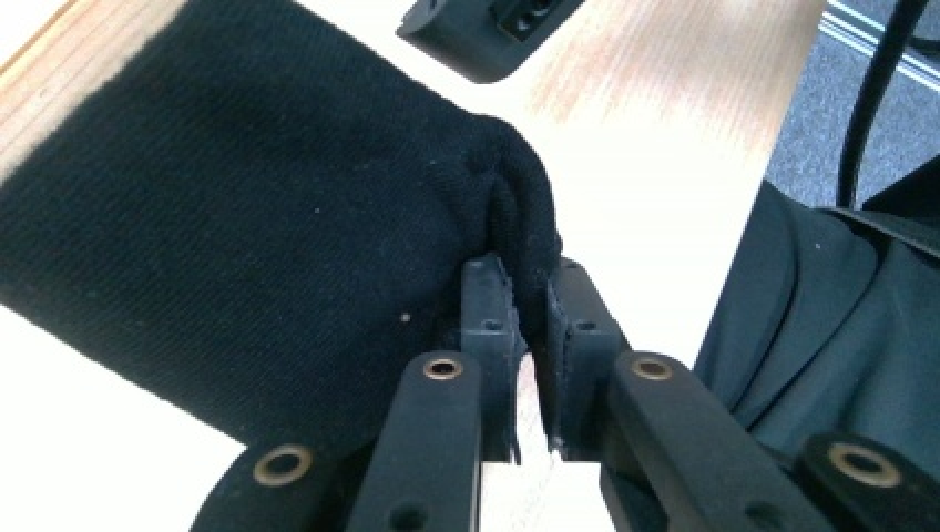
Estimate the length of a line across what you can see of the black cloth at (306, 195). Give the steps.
True size ≈ 7.0 cm
Opposite edges: (186, 407), (383, 62)
Apparent size = √((383 − 186)² + (407 − 62)²) = 397 px
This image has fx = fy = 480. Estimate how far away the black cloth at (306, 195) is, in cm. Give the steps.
Distance from the camera = focal length × true size ÷ apparent size = 480 × 7.0 ÷ 397 = 8.5 cm
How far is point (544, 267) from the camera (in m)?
0.096
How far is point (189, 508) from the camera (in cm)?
10.7
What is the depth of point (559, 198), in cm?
14.5
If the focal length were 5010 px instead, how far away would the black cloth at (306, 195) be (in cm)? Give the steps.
Distance from the camera = focal length × true size ÷ apparent size = 5010 × 7.0 ÷ 397 = 88.3 cm
